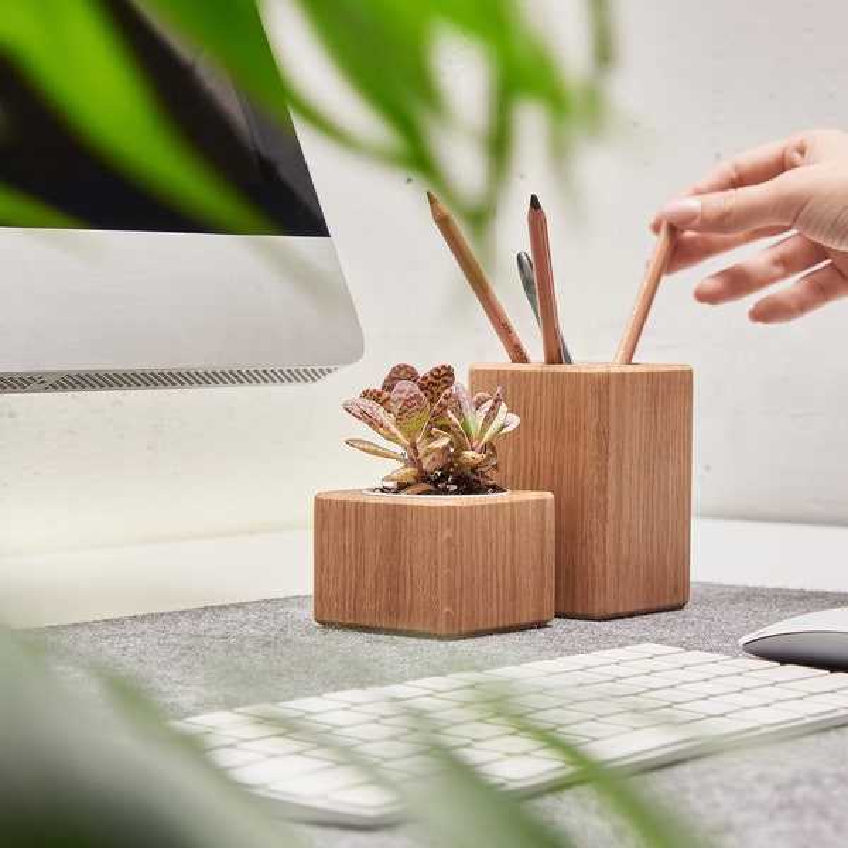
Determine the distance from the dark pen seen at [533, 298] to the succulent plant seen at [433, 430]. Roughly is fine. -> 4 inches.
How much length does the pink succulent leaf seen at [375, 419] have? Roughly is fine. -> 1 inch.
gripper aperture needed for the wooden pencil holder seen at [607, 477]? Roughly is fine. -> 3 inches.
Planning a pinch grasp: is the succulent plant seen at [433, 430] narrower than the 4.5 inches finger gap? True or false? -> True.
